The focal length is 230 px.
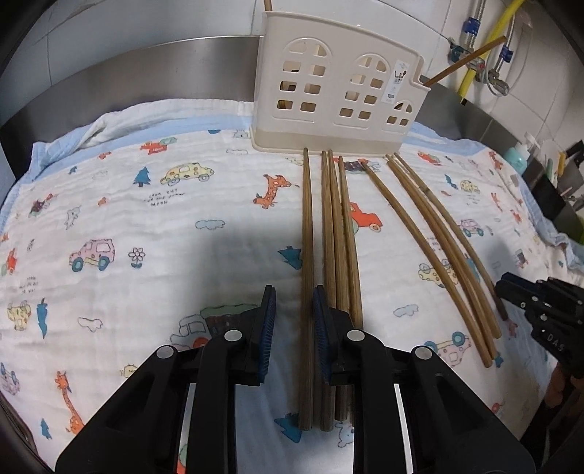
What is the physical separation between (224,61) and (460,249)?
1.138ft

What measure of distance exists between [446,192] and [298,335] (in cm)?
25.6

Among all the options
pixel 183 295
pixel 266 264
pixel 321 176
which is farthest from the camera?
pixel 321 176

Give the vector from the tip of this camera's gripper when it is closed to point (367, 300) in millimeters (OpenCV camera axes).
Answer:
(48, 7, 7)

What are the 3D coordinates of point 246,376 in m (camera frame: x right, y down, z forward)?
(-0.017, 0.049, 0.065)

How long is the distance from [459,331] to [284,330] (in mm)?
137

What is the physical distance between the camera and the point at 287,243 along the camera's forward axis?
155mm

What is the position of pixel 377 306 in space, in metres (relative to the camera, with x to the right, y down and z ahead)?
(0.055, 0.046, 0.136)

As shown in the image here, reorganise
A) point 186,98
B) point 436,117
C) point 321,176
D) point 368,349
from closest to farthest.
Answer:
point 368,349 → point 321,176 → point 186,98 → point 436,117

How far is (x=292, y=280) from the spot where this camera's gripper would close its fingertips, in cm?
1.0

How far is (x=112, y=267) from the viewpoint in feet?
0.383

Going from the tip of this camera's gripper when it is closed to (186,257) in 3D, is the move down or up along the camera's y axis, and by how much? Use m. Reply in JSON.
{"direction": "up", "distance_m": 0.021}

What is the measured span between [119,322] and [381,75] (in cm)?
28.5

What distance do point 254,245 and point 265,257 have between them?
0.040 feet

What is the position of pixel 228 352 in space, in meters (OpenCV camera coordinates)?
(-0.023, 0.041, 0.069)

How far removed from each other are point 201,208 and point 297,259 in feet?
0.269

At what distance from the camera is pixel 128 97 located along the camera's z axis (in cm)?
19.4

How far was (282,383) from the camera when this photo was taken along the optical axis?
100mm

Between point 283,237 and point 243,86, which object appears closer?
point 283,237

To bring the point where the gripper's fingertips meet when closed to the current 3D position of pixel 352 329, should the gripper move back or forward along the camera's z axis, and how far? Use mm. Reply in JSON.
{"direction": "back", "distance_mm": 46}

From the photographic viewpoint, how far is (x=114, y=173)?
0.169 m

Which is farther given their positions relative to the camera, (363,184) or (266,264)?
(363,184)

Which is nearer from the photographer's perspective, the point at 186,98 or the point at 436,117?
the point at 186,98

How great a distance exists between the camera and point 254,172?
195 mm

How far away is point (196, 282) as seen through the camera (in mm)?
126

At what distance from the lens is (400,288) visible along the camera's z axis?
0.481 ft

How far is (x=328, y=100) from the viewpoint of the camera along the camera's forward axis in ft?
0.596
